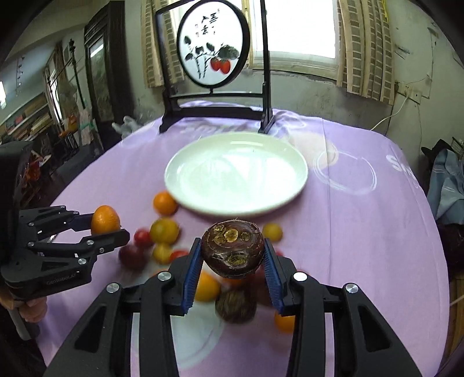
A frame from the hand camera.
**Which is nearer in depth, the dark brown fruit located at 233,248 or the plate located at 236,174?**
the dark brown fruit

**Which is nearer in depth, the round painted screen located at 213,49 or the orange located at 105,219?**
the orange

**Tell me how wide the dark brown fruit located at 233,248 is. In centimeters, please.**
approx. 3.9 centimeters

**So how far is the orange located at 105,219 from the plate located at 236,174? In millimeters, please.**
approx. 239 millimeters

